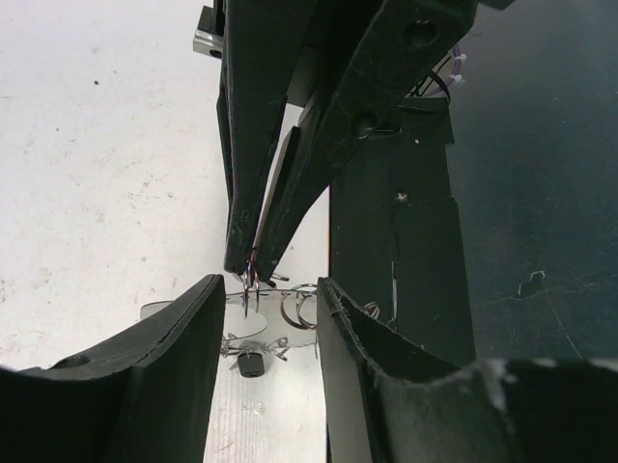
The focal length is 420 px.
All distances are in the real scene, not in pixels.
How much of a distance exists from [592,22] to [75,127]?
659mm

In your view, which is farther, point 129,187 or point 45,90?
point 45,90

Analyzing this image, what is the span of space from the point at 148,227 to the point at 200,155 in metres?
0.102

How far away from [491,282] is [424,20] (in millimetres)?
360

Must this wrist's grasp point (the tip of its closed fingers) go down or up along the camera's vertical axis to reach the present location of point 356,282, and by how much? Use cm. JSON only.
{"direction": "down", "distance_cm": 3.1}

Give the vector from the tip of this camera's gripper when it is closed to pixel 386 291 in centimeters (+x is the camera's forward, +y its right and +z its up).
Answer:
(26.1, 8.9, -4.0)

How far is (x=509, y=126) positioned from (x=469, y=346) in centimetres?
25.5

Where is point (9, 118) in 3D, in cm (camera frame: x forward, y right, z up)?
(51.0, -38.5, 14.6)

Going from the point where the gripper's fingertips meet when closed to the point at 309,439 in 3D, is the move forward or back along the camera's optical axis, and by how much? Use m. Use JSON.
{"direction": "forward", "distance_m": 0.212}

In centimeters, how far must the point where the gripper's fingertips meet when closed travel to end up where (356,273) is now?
27.6

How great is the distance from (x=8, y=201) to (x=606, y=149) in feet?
2.214

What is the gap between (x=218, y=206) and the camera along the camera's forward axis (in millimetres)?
453

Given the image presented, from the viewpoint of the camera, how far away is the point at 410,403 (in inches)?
1.78

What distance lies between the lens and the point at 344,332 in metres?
0.093

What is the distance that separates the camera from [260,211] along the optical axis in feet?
0.492

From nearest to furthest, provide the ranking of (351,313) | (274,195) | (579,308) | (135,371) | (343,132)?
1. (135,371)
2. (351,313)
3. (343,132)
4. (274,195)
5. (579,308)

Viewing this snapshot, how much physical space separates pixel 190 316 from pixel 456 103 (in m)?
0.477

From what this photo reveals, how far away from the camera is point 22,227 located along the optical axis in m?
0.448

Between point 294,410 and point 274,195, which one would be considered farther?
point 294,410

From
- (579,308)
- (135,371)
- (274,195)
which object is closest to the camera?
(135,371)

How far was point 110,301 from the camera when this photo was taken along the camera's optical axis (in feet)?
1.354

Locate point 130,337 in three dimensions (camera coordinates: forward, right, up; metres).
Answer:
(0.087, -0.038, -0.023)

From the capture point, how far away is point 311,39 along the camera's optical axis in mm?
133

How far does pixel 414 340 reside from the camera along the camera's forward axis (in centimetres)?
39.0

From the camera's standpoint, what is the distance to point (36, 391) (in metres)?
0.040

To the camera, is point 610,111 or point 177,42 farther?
point 177,42

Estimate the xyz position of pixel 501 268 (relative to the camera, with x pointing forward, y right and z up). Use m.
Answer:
(0.418, 0.188, -0.036)
